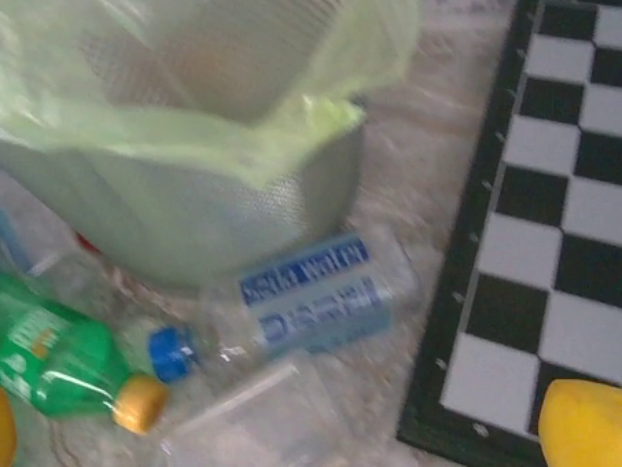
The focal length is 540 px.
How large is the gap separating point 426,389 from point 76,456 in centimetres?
21.6

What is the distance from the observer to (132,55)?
0.138 m

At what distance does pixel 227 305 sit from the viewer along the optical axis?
0.306m

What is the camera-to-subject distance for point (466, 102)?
42.7 centimetres

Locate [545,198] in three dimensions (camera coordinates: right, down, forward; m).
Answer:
(0.142, -0.022, 0.334)

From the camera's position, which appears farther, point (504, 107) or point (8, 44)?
point (504, 107)

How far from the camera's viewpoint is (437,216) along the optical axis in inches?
15.02

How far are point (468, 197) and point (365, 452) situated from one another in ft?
0.538

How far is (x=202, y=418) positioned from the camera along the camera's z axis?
0.298m

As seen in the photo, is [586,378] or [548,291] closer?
[586,378]

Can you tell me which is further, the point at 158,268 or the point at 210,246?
the point at 158,268

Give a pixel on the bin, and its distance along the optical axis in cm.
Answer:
(216,208), 25.8 cm

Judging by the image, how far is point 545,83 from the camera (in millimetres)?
376

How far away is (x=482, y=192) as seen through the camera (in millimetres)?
340

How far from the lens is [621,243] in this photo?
31.6 cm

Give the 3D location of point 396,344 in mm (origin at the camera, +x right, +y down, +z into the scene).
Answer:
(52, 68, 342)

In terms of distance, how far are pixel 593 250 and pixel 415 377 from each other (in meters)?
0.127

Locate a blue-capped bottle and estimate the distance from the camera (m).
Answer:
[305,297], 0.302 m

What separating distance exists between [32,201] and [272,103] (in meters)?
0.313
